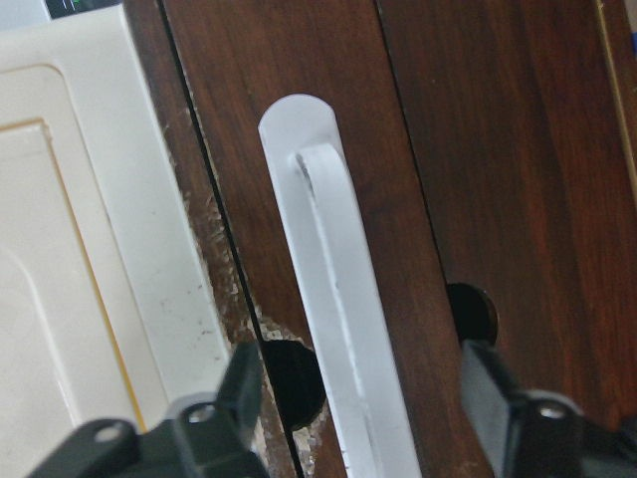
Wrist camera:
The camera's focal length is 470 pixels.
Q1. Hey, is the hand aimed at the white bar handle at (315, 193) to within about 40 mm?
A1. Nope

